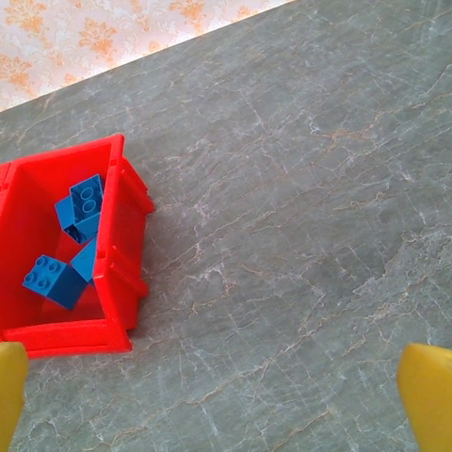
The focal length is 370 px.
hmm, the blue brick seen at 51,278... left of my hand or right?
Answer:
From what I can see, left.
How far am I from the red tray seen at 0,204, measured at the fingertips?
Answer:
That's about 0.302 m.
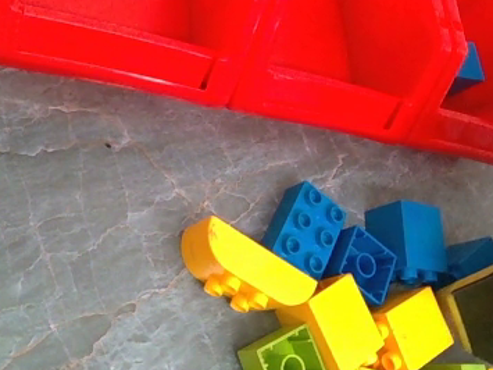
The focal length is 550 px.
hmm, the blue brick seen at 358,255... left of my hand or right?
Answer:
From what I can see, right.
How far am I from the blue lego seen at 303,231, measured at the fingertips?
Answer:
That's about 0.199 m.
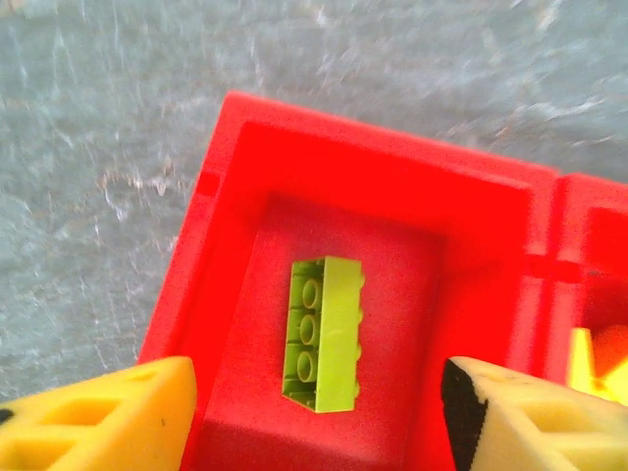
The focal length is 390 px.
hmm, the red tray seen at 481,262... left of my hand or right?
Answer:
From what I can see, right.
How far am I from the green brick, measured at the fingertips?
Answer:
That's about 0.073 m.
